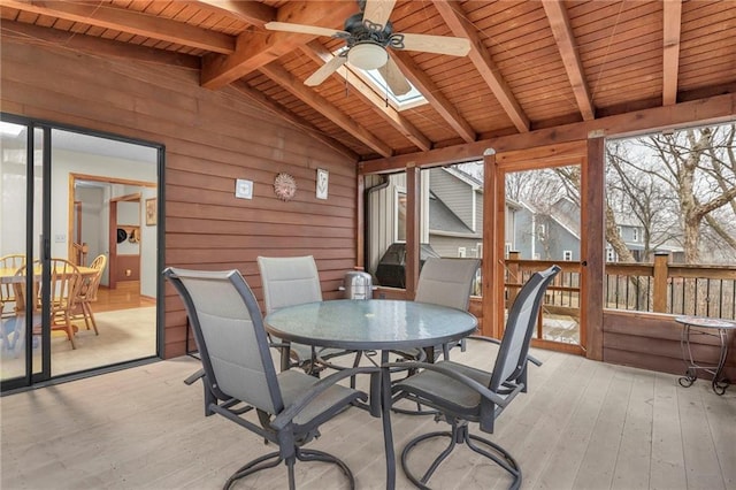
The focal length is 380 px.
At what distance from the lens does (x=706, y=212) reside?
3.87m

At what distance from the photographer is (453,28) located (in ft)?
9.16

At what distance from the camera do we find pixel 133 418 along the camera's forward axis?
8.04 feet

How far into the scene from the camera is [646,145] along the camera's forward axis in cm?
401

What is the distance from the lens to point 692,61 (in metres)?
3.04

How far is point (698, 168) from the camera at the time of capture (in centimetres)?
401

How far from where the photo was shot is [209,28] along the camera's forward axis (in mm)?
3203

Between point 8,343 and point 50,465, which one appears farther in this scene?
point 8,343

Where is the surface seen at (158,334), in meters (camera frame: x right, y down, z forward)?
(-2.05, 0.87, 3.66)

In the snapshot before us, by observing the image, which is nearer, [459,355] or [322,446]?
[322,446]

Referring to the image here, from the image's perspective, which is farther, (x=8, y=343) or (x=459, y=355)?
(x=459, y=355)

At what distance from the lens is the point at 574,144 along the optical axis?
394 cm

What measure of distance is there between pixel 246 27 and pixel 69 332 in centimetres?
351

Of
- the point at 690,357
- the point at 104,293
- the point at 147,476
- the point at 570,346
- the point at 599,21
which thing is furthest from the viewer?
the point at 104,293

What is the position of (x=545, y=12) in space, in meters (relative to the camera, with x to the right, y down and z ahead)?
(1.24, -1.63, 2.63)

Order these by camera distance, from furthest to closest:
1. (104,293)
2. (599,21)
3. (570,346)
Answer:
(104,293) > (570,346) > (599,21)

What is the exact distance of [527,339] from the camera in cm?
179

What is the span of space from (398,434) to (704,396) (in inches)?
98.4

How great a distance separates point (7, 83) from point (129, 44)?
991 millimetres

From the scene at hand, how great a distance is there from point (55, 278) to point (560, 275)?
17.1 ft

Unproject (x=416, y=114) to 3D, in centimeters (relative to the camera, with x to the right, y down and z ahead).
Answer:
(58, -154, 444)

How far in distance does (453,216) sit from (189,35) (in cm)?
390

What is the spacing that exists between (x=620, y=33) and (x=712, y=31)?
607mm
